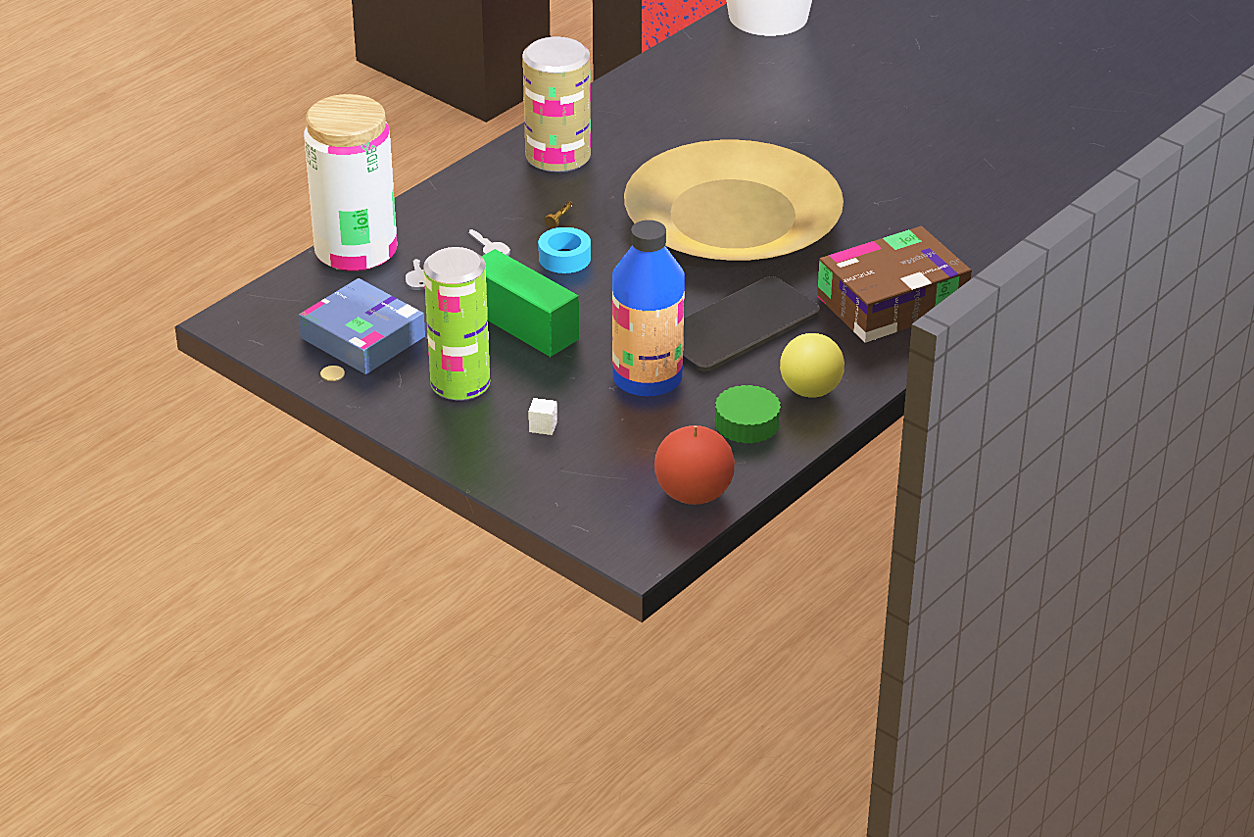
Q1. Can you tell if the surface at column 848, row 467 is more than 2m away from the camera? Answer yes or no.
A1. Yes.

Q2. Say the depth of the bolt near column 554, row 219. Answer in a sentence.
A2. Relative to the camera, the bolt near column 554, row 219 sits at a depth of 2.43m.

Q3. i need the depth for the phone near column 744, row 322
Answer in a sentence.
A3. The camera is separated from the phone near column 744, row 322 by 2.31m.

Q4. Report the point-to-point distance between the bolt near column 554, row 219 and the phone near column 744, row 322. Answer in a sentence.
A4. distance from the bolt near column 554, row 219 to the phone near column 744, row 322 is roughly 0.24m

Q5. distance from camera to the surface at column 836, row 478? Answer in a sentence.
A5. The picture puts the surface at column 836, row 478 at a depth of 3.54m.

